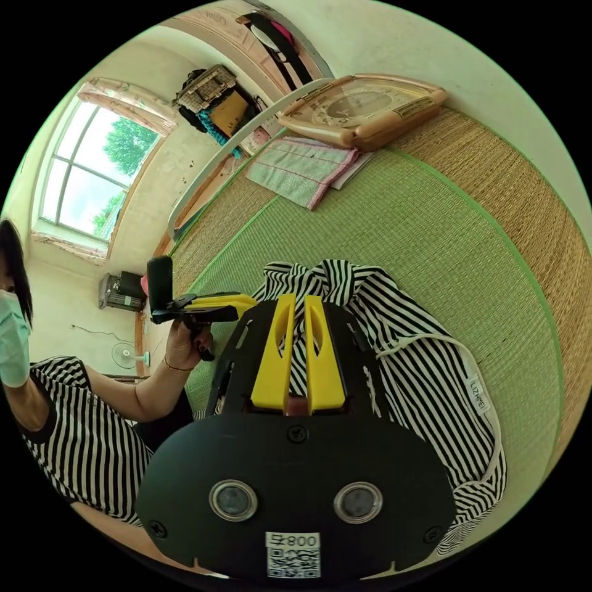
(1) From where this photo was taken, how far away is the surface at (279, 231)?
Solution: 0.410m
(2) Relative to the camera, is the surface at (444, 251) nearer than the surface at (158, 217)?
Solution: yes
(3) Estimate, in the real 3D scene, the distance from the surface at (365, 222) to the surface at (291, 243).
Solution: 0.168m
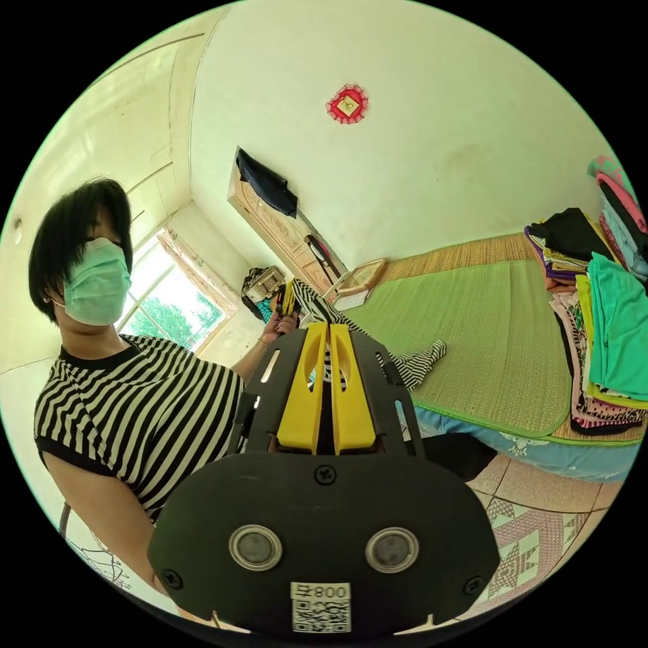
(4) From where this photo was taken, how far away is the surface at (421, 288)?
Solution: 1.067m
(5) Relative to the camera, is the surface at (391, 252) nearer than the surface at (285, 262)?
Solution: yes
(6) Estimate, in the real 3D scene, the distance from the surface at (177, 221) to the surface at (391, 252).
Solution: 4.048m
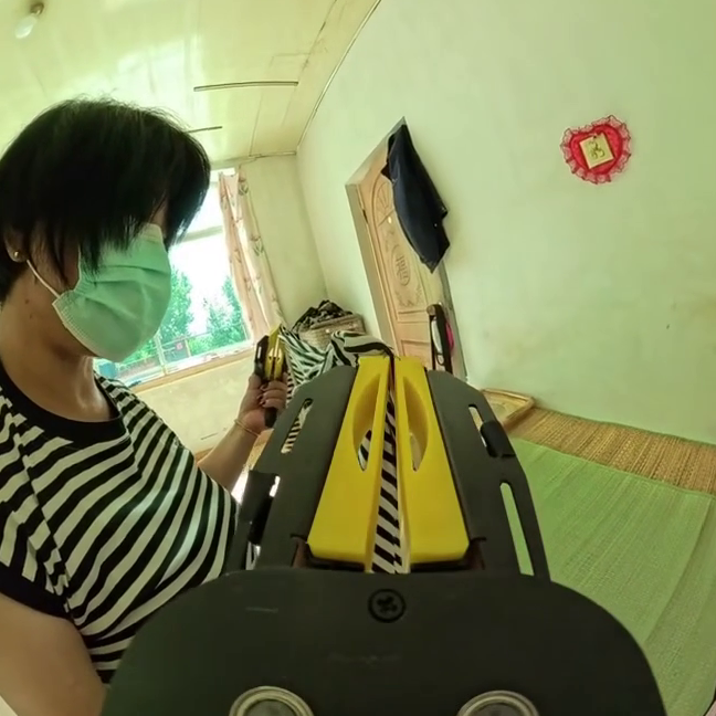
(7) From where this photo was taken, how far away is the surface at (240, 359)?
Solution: 3.934m
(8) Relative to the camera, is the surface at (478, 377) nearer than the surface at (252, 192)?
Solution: yes
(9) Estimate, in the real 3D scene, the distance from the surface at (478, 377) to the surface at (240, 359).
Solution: 3.083m
